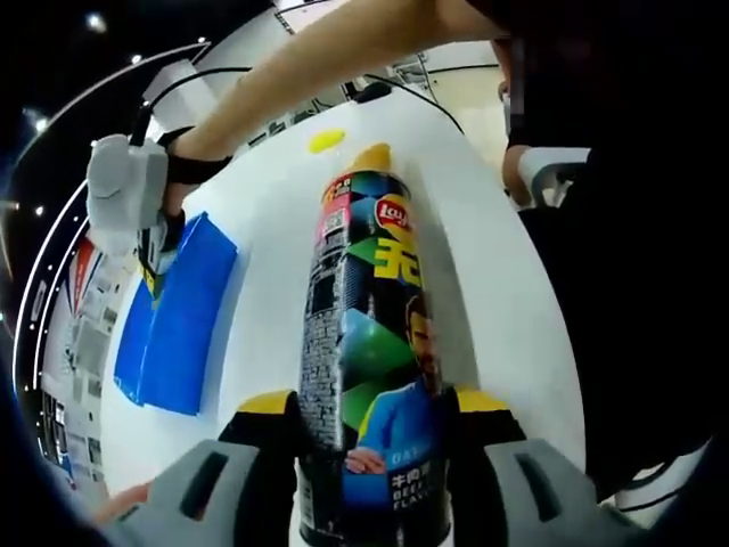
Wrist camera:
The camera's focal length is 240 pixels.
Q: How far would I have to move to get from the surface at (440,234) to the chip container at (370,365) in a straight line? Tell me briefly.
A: About 13.4cm, straight-line.
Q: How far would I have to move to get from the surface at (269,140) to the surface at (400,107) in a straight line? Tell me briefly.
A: About 42.4cm, straight-line.
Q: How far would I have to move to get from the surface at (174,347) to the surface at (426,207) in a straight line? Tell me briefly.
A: About 27.6cm, straight-line.
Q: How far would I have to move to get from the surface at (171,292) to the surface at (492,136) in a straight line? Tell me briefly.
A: About 207.4cm, straight-line.
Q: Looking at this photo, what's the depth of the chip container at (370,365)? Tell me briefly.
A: I'd estimate 8.2cm.
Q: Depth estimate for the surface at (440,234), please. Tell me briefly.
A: It's 18.6cm away.
